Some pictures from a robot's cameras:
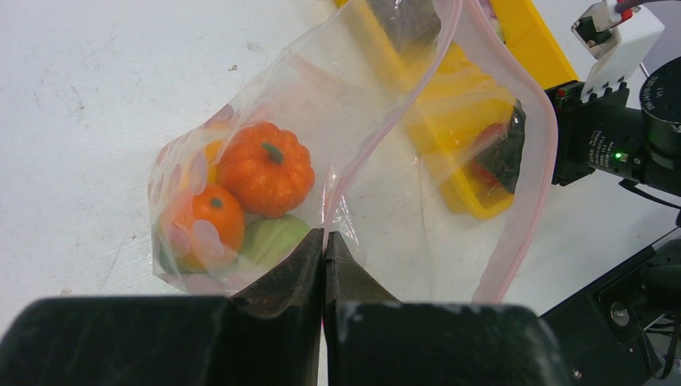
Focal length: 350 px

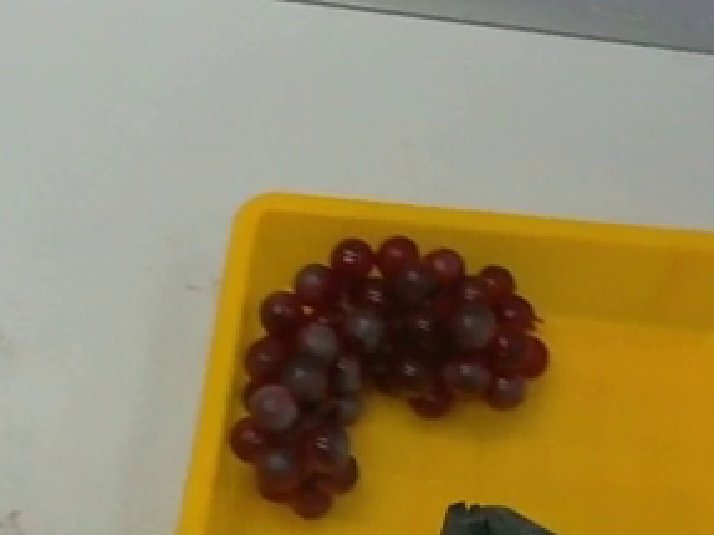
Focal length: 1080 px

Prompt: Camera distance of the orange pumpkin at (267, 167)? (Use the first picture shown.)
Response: Roughly 0.271 m from the viewpoint.

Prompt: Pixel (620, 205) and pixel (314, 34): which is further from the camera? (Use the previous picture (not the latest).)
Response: I think pixel (620, 205).

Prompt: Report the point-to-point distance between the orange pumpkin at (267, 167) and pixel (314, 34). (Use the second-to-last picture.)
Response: ~0.245 m

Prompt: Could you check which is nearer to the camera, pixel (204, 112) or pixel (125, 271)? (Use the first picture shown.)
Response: Pixel (125, 271).

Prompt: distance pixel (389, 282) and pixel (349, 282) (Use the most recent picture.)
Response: The distance is about 0.018 m.

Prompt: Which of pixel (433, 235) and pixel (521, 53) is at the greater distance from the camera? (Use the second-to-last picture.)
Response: That would be pixel (521, 53).

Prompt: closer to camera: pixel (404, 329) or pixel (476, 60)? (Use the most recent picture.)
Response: That's pixel (404, 329).

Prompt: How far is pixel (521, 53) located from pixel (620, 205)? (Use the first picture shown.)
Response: Best guess: 0.268 m.

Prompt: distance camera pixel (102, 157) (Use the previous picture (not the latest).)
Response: About 0.345 m from the camera.

